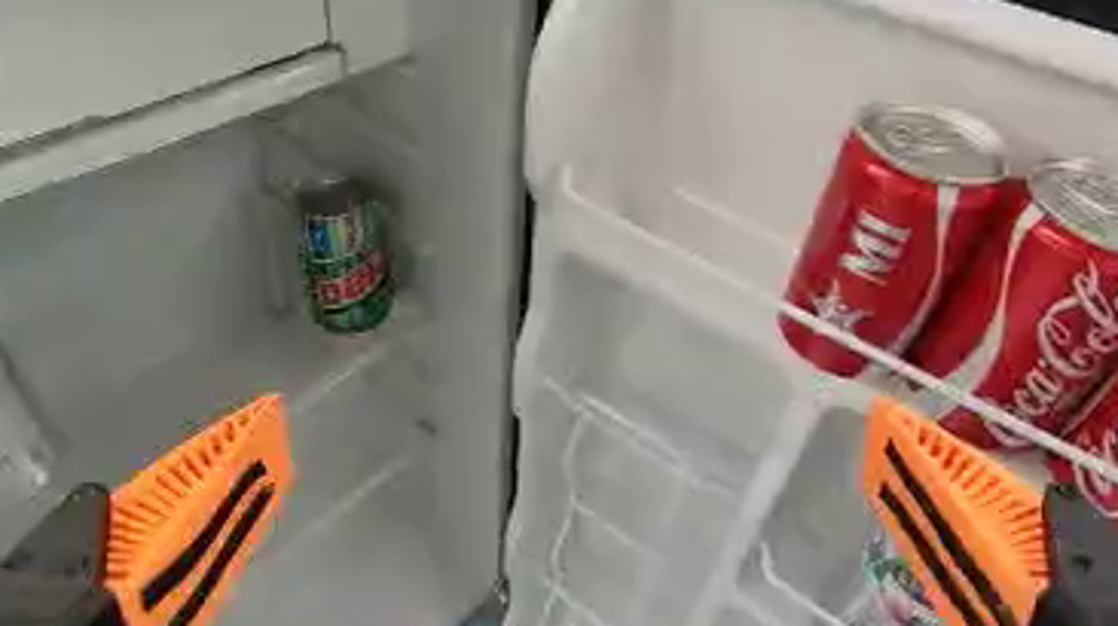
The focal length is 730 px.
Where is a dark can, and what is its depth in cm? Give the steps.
Location: (346, 242)
Edges: (335, 178), (354, 330)
Apparent span = √((354 − 335)² + (330 − 178)²) = 153 px
Real span ≈ 11.9 cm
Distance = focal length × real span ÷ apparent span = 730 × 11.9 ÷ 153 = 56.8 cm
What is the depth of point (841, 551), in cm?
38.4
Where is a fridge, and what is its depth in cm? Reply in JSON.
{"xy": [29, 41], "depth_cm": 29.1}
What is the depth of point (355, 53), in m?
0.42
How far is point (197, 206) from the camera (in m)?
0.59
